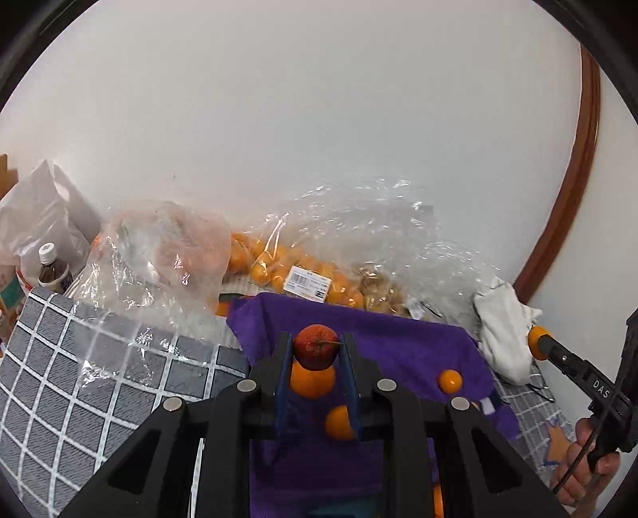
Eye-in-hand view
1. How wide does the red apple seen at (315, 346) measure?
2.1 centimeters
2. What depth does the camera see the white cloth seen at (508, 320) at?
34.0 centimeters
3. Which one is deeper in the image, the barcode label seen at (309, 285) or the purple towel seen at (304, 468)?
the barcode label
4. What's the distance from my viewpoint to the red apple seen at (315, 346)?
10.9 centimeters
